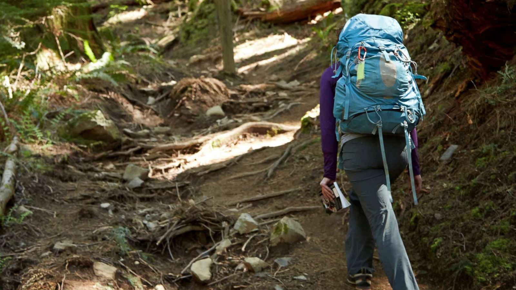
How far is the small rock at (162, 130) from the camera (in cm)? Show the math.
Edges: (151, 129), (170, 129)
Physical size ≈ 39.0 cm
Apparent size = 170 - 151 = 19 px
Focal length ≈ 470 px
Distance = focal length * physical size / apparent size = 470 * 39.0 / 19 = 964.7 cm
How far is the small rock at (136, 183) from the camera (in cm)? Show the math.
Edges: (129, 188), (141, 179)
Physical size ≈ 22.2 cm
Apparent size = sqrt((141 - 129)^2 + (188 - 179)^2) = 15 px
Distance = focal length * physical size / apparent size = 470 * 22.2 / 15 = 695.6 cm
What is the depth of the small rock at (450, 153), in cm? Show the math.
Edges: (456, 144), (442, 161)
Physical size ≈ 22.3 cm
Apparent size = sqrt((456 - 442)^2 + (161 - 144)^2) = 22 px
Distance = focal length * physical size / apparent size = 470 * 22.3 / 22 = 476.4 cm
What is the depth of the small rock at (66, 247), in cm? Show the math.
Edges: (52, 247), (76, 245)
Physical size ≈ 23.5 cm
Apparent size = sqrt((76 - 52)^2 + (247 - 245)^2) = 24 px
Distance = focal length * physical size / apparent size = 470 * 23.5 / 24 = 460.2 cm
